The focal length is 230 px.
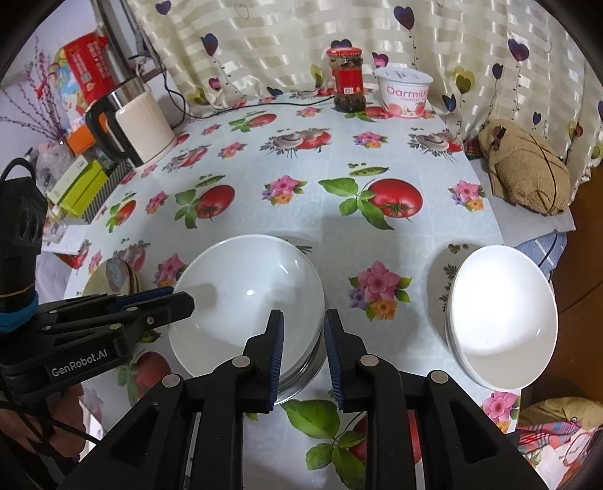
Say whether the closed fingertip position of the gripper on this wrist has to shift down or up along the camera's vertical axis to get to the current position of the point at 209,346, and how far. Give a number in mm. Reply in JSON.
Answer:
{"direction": "down", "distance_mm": 31}

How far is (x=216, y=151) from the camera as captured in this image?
39.5cm

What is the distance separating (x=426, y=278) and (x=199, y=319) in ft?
0.659

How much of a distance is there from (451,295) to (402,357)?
7.1cm

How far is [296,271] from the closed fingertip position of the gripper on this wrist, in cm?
3.6

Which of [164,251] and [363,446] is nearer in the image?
[363,446]

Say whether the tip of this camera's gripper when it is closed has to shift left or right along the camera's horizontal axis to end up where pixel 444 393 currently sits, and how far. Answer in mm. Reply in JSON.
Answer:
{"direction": "right", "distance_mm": 45}

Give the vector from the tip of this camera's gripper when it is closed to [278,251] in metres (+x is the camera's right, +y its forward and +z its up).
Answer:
(-0.016, 0.030, 0.040)

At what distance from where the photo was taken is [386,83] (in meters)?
0.307

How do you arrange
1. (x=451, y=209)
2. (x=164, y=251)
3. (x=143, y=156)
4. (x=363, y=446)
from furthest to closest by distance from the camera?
(x=143, y=156) → (x=164, y=251) → (x=451, y=209) → (x=363, y=446)

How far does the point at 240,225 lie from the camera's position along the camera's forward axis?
10.82 inches

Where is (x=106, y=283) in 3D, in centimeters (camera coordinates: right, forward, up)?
(-28.3, 24.7, -4.0)

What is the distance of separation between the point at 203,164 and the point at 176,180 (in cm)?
6.1

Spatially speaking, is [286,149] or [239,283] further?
[286,149]

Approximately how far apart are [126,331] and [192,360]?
0.059m

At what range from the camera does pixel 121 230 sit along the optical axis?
34.3 cm

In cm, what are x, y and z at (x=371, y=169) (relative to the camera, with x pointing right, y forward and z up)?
(9.4, 28.5, 11.6)

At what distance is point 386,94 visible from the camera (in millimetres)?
333

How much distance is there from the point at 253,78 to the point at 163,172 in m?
0.321

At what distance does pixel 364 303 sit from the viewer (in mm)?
197

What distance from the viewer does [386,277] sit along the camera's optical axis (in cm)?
20.5

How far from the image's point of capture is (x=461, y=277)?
0.430ft

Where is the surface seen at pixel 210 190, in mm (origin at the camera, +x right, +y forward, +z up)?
(-140, 329, 101)

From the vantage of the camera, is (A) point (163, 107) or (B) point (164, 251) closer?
(B) point (164, 251)

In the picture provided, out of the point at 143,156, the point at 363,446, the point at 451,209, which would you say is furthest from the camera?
the point at 143,156

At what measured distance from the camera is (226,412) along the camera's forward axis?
53 mm

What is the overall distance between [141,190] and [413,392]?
54.4 centimetres
